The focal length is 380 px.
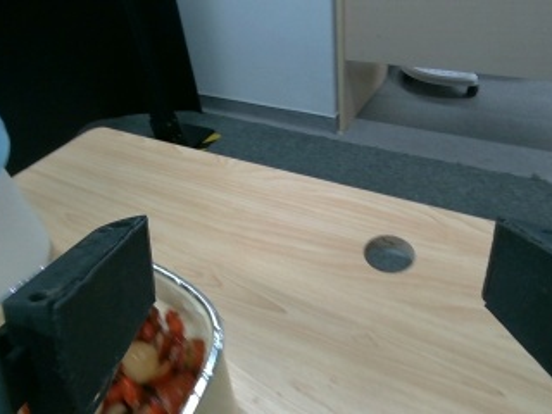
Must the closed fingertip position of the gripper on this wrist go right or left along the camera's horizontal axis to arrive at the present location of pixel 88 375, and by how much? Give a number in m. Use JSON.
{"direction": "left", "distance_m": 0.045}

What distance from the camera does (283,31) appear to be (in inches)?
58.73

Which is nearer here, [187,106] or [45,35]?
[45,35]

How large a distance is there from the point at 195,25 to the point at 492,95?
4.614 feet

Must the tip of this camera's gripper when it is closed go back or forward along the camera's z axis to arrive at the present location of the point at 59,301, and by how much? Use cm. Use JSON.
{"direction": "back", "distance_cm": 5.2}

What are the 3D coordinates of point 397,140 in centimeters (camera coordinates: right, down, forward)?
(50.9, -27.8, 155.2)

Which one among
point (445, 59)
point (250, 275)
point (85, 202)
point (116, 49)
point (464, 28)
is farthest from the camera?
point (116, 49)

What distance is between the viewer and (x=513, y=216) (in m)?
1.165

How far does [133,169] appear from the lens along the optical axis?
1.796ft

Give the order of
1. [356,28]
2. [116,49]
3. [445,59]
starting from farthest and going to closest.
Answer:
[116,49] → [356,28] → [445,59]

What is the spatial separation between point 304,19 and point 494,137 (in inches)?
34.89

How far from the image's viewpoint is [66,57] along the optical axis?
145.8 centimetres

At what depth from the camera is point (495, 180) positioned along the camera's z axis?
51.06 inches

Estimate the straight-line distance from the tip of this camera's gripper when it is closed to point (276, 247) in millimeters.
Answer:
289

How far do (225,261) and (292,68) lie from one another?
4.450 feet

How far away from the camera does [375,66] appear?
176.7 cm

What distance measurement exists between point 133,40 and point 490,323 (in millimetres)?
1556

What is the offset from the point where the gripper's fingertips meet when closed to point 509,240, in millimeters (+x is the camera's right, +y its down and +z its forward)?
(41, 1, -30)

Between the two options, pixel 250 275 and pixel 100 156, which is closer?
pixel 250 275

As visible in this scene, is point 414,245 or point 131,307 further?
point 414,245

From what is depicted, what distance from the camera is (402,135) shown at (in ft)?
5.168

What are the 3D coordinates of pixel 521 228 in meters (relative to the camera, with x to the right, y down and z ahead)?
(0.054, 0.005, 0.081)

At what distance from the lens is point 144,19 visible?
4.690 feet

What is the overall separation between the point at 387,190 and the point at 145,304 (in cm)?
131.8

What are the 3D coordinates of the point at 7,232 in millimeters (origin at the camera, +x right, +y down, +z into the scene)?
(-250, 23, 353)

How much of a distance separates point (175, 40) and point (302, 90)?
55.5 cm

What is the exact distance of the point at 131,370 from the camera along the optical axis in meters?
0.176
